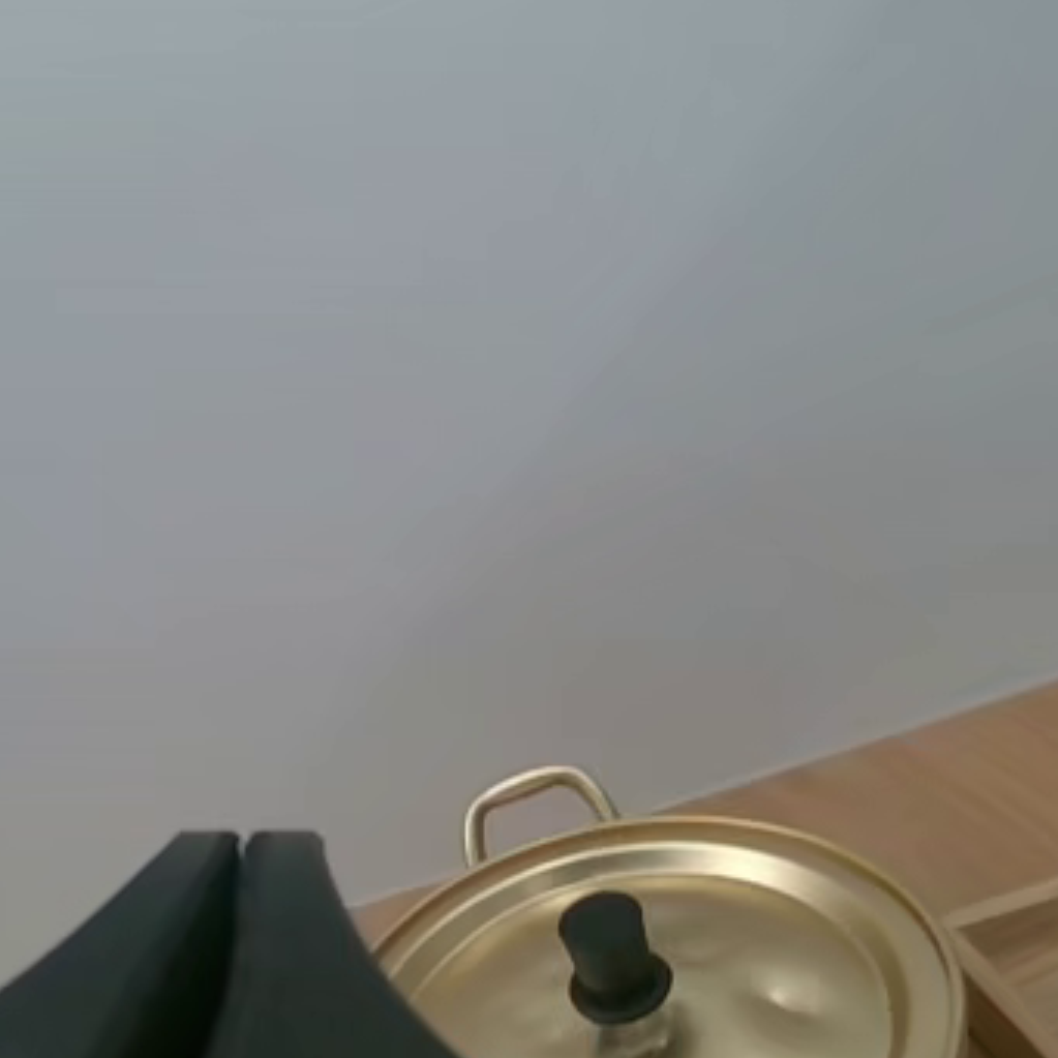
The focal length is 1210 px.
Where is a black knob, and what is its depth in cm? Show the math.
Position in the image: (618, 985)
Edges: (586, 899), (635, 1020)
Size in pixels = √((635 - 586)² + (1020 - 899)²) = 131 px
Actual size ≈ 3.3 cm
Distance = focal length · actual size / size in pixels = 1210 · 3.3 / 131 = 30.5 cm
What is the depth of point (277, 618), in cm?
48.8
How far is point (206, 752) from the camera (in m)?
0.50
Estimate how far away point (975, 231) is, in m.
0.47
